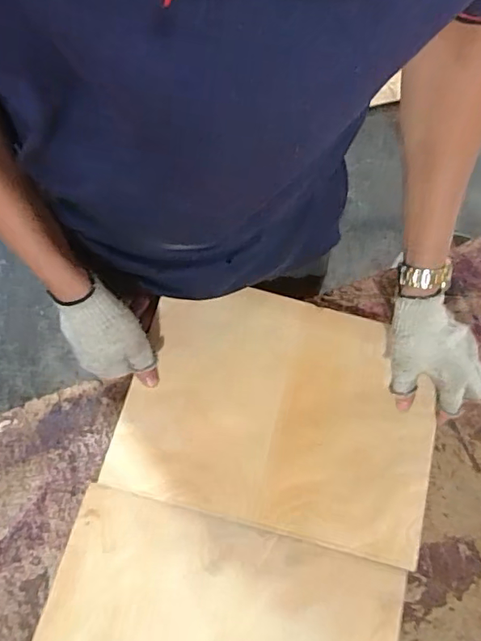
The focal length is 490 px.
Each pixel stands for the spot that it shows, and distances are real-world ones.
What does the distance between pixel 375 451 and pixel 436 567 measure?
134mm

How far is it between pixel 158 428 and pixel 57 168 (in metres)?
0.285

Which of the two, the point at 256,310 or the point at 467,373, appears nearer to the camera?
the point at 467,373

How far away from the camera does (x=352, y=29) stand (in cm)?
24.4

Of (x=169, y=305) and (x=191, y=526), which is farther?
(x=169, y=305)

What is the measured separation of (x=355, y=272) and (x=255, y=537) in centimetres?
109.9

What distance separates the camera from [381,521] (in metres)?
0.515

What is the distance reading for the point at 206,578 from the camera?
492 millimetres

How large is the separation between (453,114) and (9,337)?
1.206 m

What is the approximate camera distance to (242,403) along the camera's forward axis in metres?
0.552

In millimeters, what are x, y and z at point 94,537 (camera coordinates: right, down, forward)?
(-147, 220, 502)

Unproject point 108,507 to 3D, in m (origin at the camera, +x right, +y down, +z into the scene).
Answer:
(-0.136, 0.194, 0.512)

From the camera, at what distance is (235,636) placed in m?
0.477

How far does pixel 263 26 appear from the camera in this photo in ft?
0.761

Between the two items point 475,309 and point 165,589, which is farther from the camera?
point 475,309

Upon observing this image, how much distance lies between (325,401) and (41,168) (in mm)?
369

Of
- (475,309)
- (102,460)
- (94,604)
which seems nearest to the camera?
(94,604)

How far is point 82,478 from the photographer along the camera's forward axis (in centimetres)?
53.3

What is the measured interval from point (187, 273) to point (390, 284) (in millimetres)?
269

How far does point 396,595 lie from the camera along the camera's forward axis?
493 millimetres

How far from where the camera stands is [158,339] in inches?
22.48

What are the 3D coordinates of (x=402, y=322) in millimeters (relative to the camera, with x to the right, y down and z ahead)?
(165, 2, 498)

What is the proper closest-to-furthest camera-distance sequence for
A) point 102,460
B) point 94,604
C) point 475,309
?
point 94,604 < point 102,460 < point 475,309
